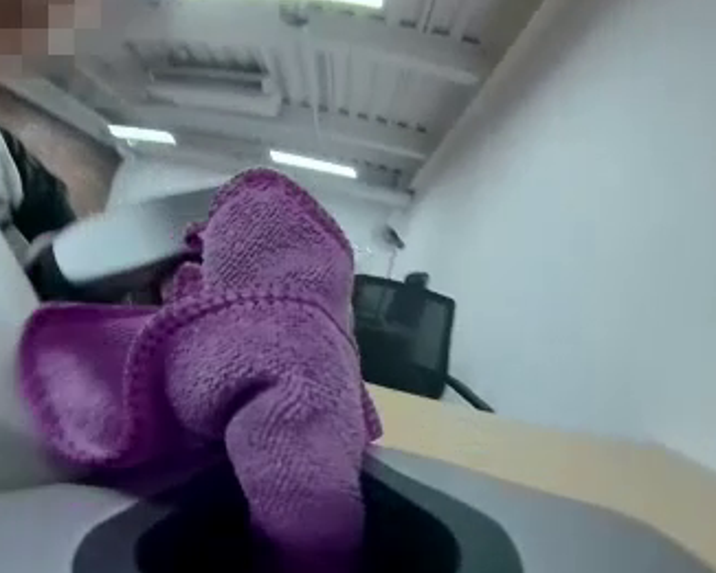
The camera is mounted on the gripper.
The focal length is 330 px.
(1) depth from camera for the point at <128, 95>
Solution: About 3.05 metres.
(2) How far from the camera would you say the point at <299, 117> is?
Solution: About 3.58 metres.
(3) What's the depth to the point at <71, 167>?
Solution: About 3.24 metres.
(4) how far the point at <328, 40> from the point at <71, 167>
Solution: About 3.66 metres.
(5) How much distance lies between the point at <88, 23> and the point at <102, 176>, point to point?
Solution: About 2.29 metres.
